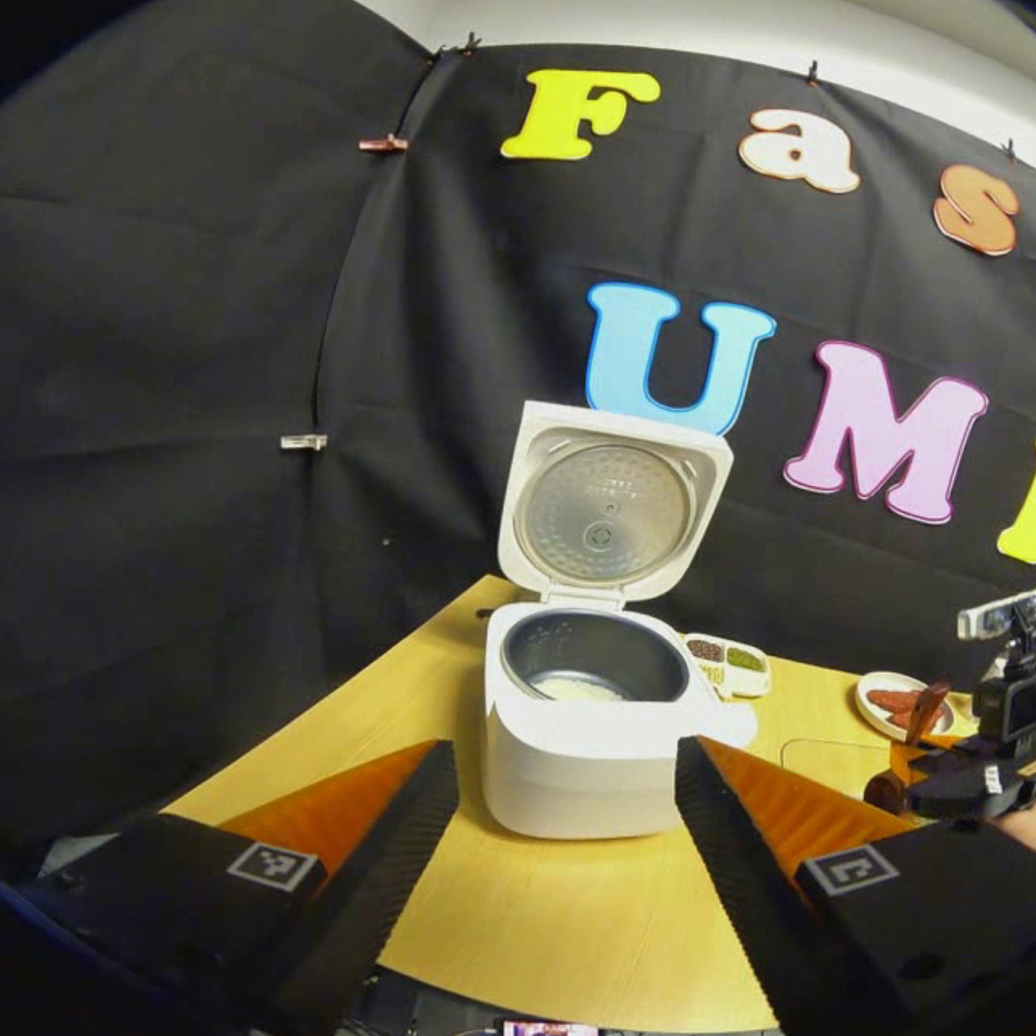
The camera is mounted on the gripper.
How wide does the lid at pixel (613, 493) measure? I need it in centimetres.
approximately 23.7 centimetres
